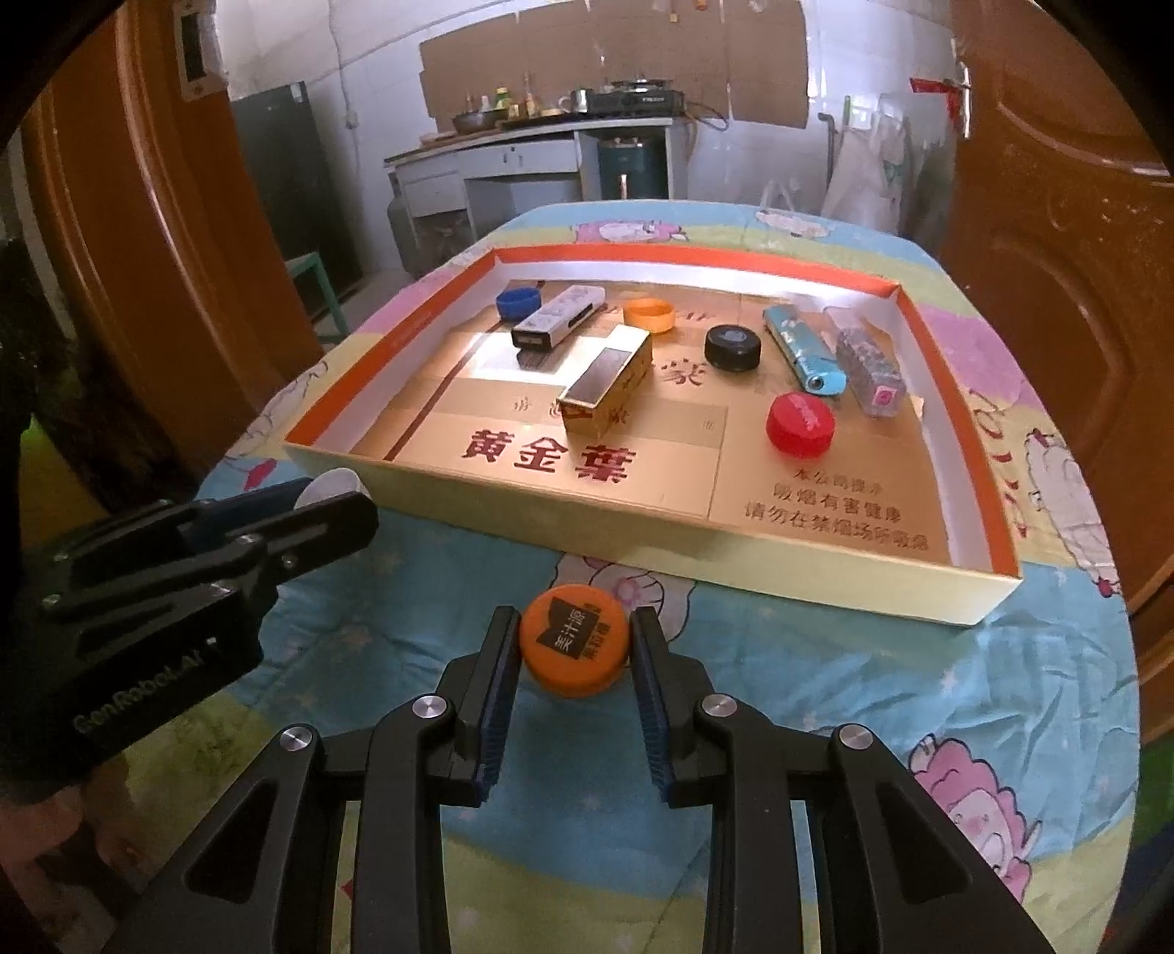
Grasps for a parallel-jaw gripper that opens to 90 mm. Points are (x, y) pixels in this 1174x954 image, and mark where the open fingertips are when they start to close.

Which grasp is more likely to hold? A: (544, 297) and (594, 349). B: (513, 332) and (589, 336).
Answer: B

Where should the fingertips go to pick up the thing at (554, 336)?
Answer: [[504, 338], [600, 329]]

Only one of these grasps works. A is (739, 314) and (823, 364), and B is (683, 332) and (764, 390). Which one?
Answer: B

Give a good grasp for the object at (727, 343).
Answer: [[685, 349], [780, 361]]

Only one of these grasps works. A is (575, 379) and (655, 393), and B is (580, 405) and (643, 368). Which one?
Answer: A

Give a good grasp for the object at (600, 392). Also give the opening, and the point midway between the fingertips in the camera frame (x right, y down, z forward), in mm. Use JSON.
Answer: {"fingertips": [[561, 379], [664, 404]], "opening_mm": 54, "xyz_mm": [15, -52, 206]}

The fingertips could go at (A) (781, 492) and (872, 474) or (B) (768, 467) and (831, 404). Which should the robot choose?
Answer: B

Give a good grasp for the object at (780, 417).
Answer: [[743, 414], [853, 449]]

